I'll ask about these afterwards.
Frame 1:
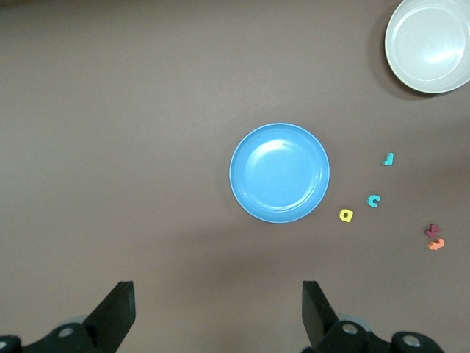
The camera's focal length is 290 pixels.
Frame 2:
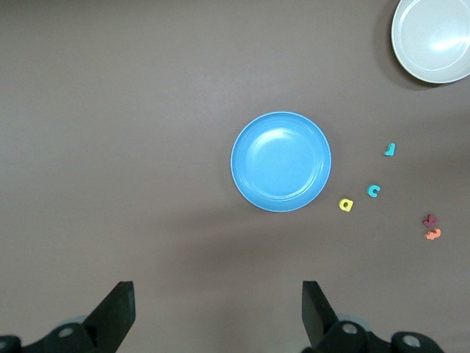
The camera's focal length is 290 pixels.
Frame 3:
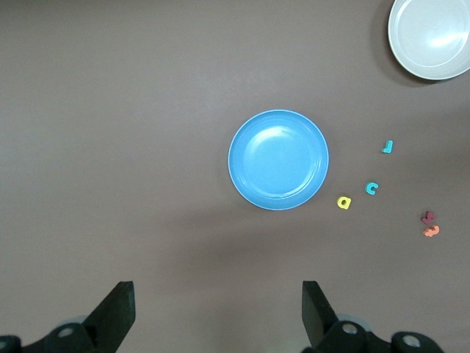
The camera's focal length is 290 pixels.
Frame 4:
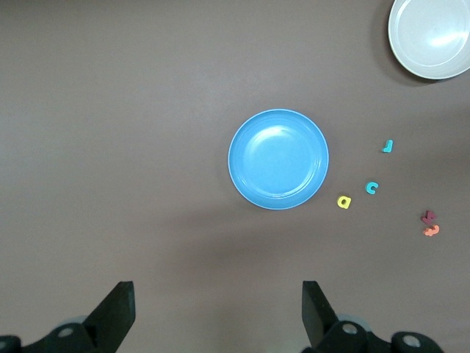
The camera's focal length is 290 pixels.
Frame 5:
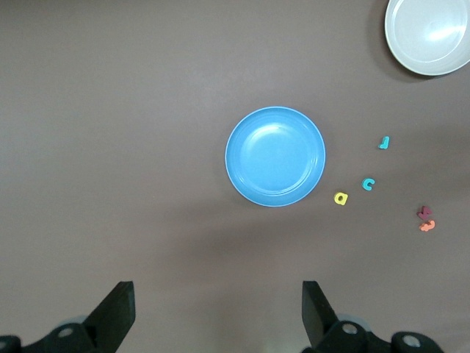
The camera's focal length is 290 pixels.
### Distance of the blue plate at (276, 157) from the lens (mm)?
575 millimetres.

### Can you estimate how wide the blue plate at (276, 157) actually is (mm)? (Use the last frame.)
197 millimetres.

